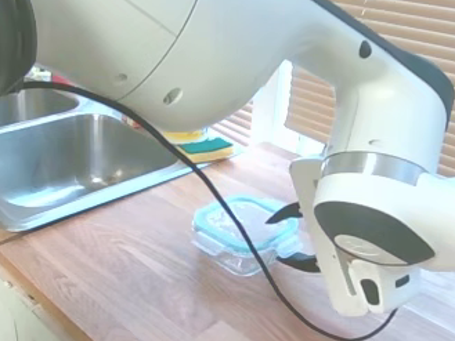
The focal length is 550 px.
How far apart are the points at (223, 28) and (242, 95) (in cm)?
4.3
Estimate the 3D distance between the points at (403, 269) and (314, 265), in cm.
14.9
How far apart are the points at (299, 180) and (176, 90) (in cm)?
38.4
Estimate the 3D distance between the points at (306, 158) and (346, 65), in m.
0.205
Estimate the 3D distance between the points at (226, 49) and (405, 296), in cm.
39.9
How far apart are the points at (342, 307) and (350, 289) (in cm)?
2.9
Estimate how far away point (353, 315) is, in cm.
62.0
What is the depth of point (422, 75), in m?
0.455
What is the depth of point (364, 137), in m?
0.450
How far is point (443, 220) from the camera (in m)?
0.432
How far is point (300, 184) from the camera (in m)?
0.651
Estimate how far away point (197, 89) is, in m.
0.303
